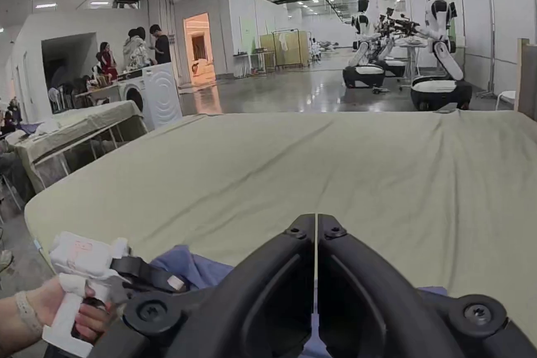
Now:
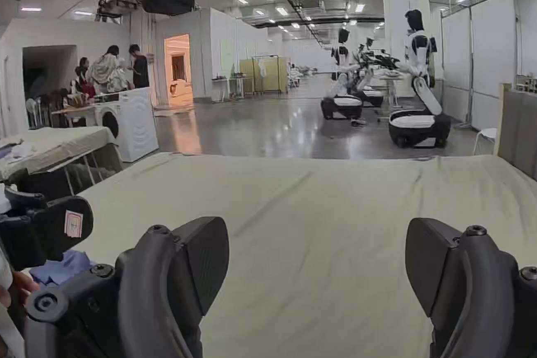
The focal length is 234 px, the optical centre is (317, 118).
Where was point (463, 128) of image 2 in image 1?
[485, 96]
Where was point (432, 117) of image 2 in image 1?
[453, 82]
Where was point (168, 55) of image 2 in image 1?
[188, 36]
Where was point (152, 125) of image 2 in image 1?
[176, 99]
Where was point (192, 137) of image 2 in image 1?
[215, 110]
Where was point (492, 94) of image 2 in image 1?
[513, 61]
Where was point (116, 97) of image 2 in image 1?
[140, 73]
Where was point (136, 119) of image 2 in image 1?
[160, 95]
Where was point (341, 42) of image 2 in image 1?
[361, 11]
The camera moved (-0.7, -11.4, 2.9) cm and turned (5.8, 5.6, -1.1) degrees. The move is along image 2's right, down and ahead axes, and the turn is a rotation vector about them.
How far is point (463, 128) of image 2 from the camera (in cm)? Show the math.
Match in image 1: (485, 96)
Lens distortion: too large to triangulate
Estimated depth ≈ 303.4 cm
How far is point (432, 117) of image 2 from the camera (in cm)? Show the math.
Match in image 1: (453, 82)
Lens distortion: too large to triangulate
Estimated depth ≈ 240.3 cm
